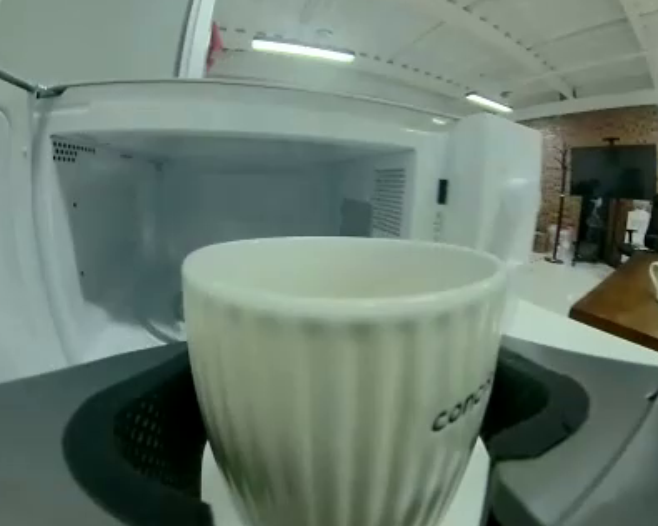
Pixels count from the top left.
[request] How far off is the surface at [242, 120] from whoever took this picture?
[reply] The camera is 0.14 metres from the surface at [242, 120].
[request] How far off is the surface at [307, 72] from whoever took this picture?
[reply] The camera is 3.04 metres from the surface at [307, 72].
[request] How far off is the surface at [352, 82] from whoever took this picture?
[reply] The camera is 3.29 metres from the surface at [352, 82].
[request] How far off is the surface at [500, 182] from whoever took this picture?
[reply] The camera is 0.17 metres from the surface at [500, 182].
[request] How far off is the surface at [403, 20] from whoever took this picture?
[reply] The camera is 1.94 metres from the surface at [403, 20].
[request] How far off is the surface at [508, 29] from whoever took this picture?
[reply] The camera is 1.66 metres from the surface at [508, 29].
